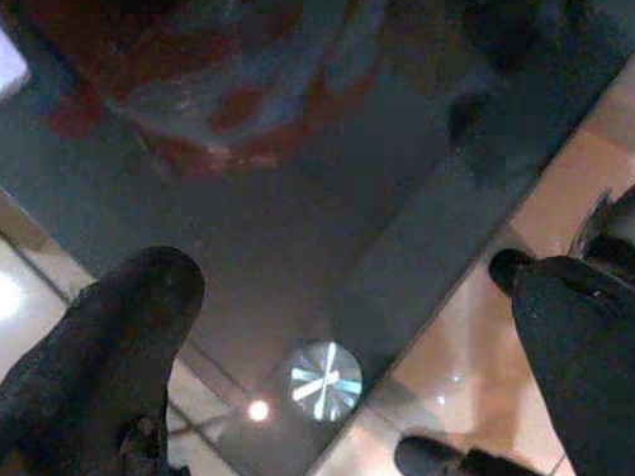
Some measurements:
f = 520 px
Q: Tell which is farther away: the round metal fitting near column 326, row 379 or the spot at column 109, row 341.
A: round metal fitting near column 326, row 379
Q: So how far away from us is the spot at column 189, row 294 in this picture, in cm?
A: 9.3
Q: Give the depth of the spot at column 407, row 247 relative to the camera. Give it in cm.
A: 23.2
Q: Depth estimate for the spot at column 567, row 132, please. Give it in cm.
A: 23.2
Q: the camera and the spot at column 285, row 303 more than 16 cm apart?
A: yes
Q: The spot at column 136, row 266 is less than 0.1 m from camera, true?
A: yes
